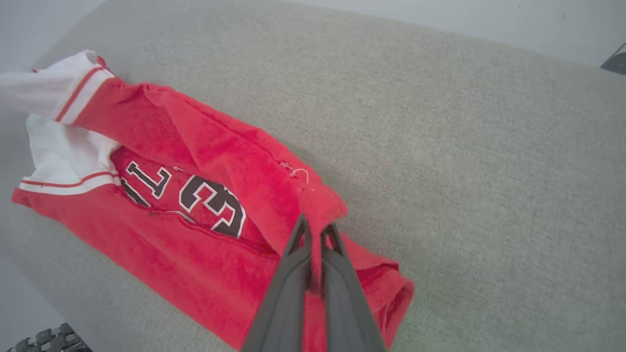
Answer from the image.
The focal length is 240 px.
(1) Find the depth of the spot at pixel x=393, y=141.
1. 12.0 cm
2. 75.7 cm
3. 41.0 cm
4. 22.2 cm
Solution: 4
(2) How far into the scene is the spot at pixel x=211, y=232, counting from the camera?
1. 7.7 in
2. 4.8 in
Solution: 1
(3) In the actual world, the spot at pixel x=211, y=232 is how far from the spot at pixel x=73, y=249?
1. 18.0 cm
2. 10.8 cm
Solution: 1
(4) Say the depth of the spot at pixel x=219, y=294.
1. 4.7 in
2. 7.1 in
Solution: 2
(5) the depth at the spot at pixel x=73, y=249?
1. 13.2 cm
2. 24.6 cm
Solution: 2
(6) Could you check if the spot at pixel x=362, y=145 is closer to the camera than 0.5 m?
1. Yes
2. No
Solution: 1
